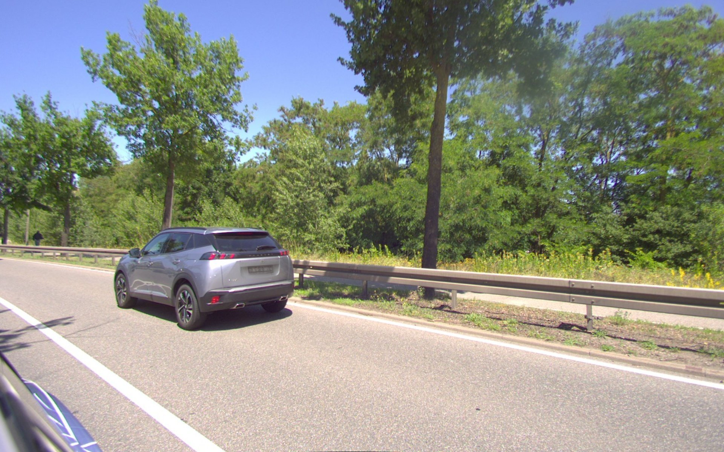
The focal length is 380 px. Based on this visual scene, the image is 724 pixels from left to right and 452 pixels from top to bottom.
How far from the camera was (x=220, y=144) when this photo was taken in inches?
556

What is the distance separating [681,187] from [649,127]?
13.7 feet

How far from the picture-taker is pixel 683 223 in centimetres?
1348

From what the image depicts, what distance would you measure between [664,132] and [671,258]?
6.90 metres

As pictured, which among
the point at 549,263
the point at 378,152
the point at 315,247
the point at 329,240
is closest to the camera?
the point at 315,247

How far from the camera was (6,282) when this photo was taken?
37.8 ft

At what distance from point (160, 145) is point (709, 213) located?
20.0 m

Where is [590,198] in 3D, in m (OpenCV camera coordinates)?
(11.47, -1.26, 18.46)

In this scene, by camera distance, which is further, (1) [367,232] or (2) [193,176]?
(1) [367,232]

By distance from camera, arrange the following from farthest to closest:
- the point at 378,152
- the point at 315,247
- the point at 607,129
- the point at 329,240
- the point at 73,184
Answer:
the point at 378,152 → the point at 73,184 → the point at 329,240 → the point at 607,129 → the point at 315,247

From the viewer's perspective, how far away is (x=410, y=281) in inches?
258

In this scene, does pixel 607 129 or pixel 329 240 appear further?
pixel 329 240

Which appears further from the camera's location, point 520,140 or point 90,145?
point 90,145

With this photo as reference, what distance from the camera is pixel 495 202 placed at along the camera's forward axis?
1542 cm

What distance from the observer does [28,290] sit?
9977mm

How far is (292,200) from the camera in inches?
810

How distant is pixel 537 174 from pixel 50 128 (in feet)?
83.8

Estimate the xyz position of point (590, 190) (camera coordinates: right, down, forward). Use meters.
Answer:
(11.62, -1.67, 18.64)

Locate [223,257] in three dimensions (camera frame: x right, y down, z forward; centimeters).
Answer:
(-176, 42, 499)

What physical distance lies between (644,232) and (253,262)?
1529 centimetres

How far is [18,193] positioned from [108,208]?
22.8 metres

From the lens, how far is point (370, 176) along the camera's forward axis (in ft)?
84.5

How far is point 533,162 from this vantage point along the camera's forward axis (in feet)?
56.1
